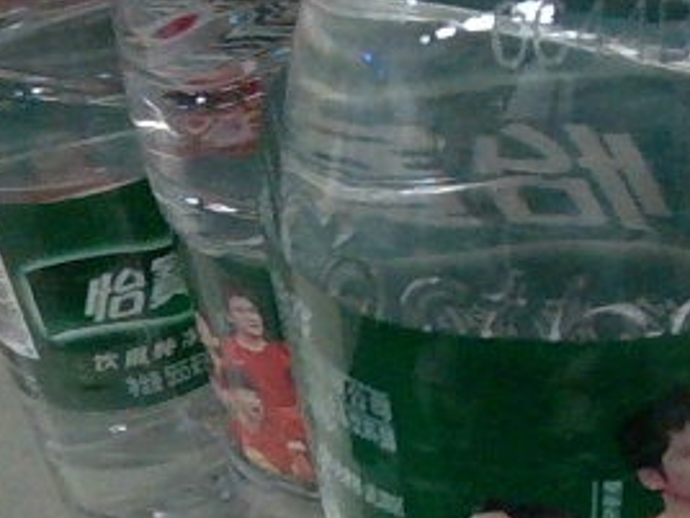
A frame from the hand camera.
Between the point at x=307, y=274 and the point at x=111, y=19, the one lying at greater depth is the point at x=111, y=19.
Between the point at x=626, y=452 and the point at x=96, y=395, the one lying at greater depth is the point at x=96, y=395.
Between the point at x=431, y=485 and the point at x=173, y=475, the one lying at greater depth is the point at x=173, y=475.
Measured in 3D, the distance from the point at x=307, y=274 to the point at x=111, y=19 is 13 centimetres.
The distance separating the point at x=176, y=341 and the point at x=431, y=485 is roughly 16 centimetres.
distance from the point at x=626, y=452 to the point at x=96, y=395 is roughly 18 centimetres
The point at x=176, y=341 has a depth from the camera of 23 centimetres.
